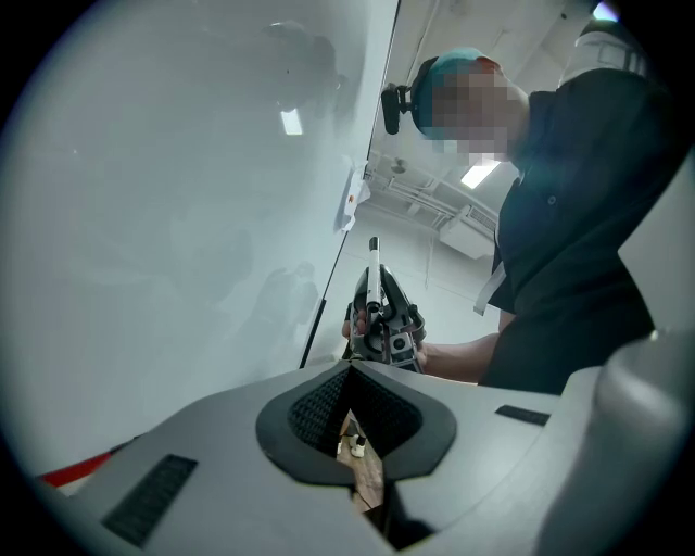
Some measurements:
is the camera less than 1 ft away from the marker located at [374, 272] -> yes
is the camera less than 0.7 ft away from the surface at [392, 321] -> no
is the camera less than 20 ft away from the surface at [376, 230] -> yes
